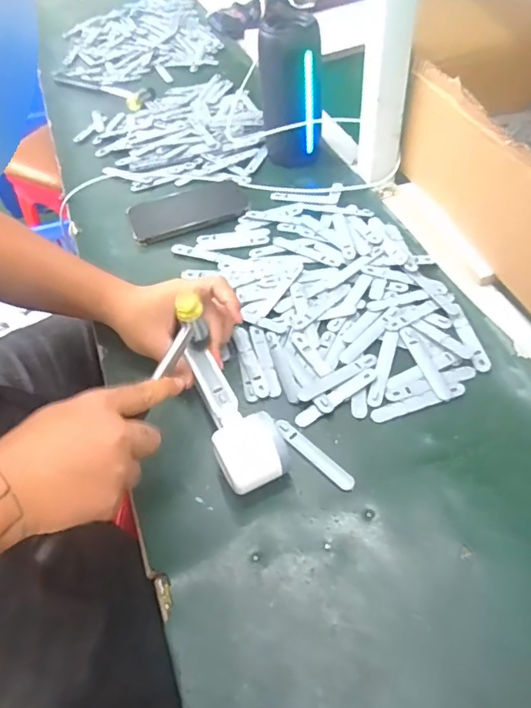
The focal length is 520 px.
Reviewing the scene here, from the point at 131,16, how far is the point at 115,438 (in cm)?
124.5

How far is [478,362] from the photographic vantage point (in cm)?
52.2

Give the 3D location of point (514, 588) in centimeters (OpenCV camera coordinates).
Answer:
(19.2, 18.1, 39.9)

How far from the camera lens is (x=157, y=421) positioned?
20.40 inches

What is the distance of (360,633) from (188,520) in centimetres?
16.5

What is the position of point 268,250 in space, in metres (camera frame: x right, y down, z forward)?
(0.003, -0.133, 0.662)

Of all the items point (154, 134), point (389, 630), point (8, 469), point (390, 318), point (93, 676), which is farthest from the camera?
point (154, 134)

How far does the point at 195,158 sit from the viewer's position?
0.797 m

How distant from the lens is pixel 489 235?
0.585m

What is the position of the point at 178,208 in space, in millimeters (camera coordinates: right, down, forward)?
(-122, -204, 723)

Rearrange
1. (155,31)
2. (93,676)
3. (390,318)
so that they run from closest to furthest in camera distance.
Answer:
1. (93,676)
2. (390,318)
3. (155,31)

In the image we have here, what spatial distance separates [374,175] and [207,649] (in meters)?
0.602

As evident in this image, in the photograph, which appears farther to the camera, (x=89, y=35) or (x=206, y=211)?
(x=89, y=35)

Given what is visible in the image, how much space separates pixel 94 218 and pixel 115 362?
26.2cm

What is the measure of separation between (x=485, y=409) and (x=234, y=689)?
1.059ft

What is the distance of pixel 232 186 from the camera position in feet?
2.414

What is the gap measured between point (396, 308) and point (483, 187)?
160 mm

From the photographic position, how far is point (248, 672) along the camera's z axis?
14.93 inches

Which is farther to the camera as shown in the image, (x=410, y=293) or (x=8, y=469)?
(x=410, y=293)

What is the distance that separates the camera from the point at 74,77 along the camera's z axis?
1.034m

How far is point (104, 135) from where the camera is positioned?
872 millimetres

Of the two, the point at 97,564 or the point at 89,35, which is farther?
the point at 89,35

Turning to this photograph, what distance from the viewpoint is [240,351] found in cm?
55.9
